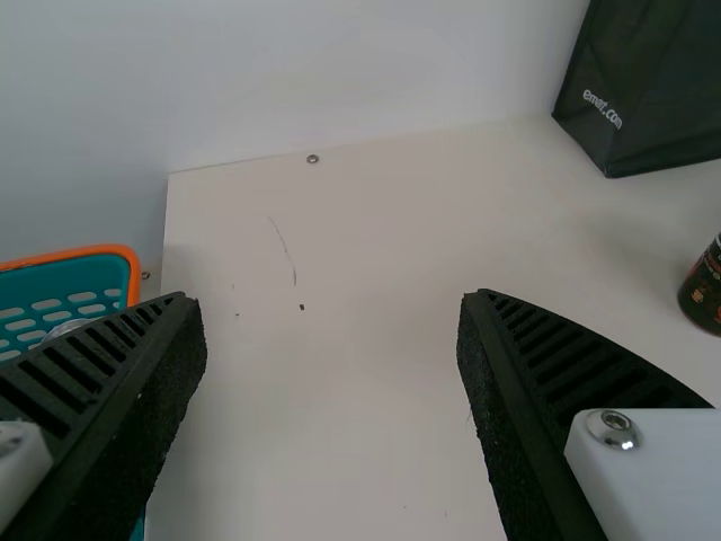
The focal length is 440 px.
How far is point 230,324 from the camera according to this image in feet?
1.272

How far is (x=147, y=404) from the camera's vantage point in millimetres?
86

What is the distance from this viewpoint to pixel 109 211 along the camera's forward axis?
0.543 metres

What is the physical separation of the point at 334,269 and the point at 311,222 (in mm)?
68

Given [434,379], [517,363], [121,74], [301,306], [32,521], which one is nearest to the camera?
[32,521]

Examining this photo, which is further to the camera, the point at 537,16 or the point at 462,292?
the point at 537,16

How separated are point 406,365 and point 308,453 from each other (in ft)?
0.332

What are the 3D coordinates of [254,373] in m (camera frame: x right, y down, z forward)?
(-0.087, 0.089, 0.358)

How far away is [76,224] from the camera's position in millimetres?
546

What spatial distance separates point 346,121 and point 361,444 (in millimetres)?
360

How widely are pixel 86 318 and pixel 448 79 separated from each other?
0.467 metres

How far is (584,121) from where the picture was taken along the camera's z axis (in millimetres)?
510

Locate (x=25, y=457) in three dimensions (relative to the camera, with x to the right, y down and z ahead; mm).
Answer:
(-48, 27, 62)

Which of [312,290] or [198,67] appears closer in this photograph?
[312,290]

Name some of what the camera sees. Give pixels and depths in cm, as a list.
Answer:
- bottle [708,286]: 34.6 cm

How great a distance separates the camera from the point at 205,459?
0.318 metres

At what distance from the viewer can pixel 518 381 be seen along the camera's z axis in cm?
8.8

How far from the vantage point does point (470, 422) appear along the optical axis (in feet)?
1.076
